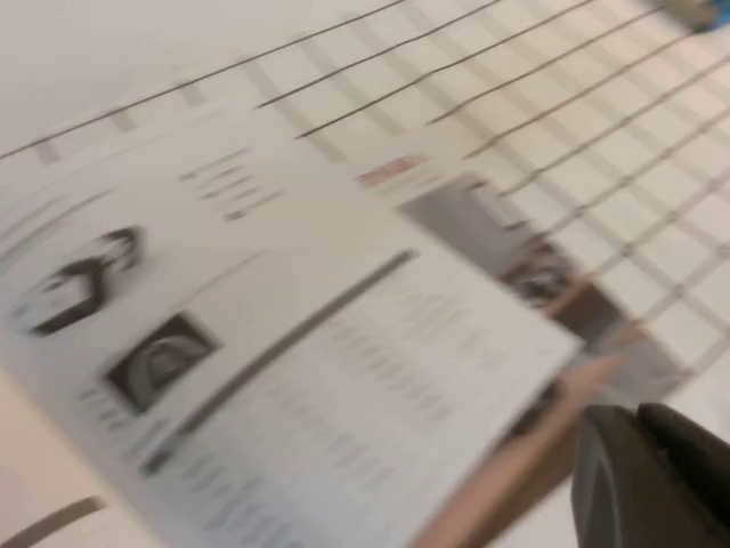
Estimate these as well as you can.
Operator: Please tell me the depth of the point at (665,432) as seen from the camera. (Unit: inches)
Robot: 3.9
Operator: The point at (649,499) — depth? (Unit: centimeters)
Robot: 8.1
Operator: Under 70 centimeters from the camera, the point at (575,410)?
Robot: Yes
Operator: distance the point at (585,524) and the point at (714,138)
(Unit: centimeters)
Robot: 45.3
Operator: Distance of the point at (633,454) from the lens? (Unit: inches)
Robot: 3.6
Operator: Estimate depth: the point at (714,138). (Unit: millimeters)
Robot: 483
